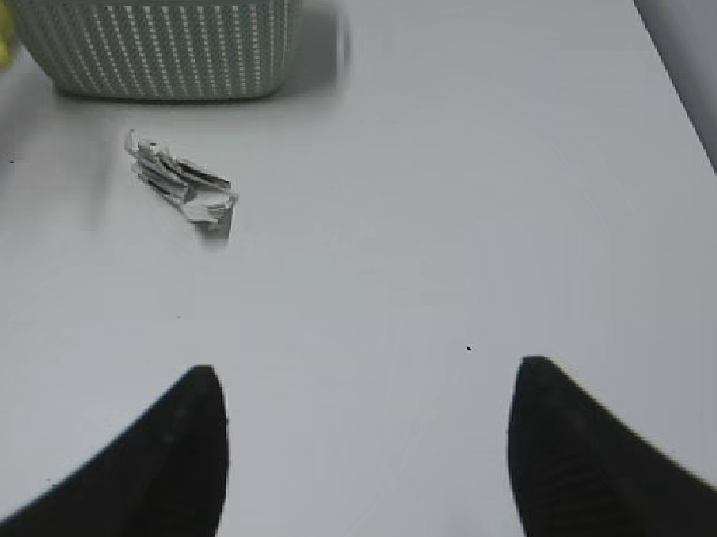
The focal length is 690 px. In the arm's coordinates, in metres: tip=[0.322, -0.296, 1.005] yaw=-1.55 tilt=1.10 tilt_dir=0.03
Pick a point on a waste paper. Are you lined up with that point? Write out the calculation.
Waste paper: pixel (182, 184)
Going straight down, the gripper lands: below the picture
Offset right in the picture ≈ -0.118 m
Offset up in the picture ≈ 0.263 m
Picture right, in the arm's axes = (cos(yaw), sin(yaw)) = (cos(-1.55), sin(-1.55)) = (0.021, -1.000)
Picture up, in the arm's axes = (-sin(yaw), cos(yaw)) = (1.000, 0.021)
Move = offset right * picture right + offset up * picture up = -0.118 * (0.021, -1.000) + 0.263 * (1.000, 0.021) = (0.261, 0.124) m
Target = tip + move = (0.322, -0.296) + (0.261, 0.124) = (0.583, -0.172) m
Distance to move = sqrt(0.261^2 + 0.124^2) = 0.289 m
Lined up (within 0.02 m)? 0.289 >= 0.02, so no
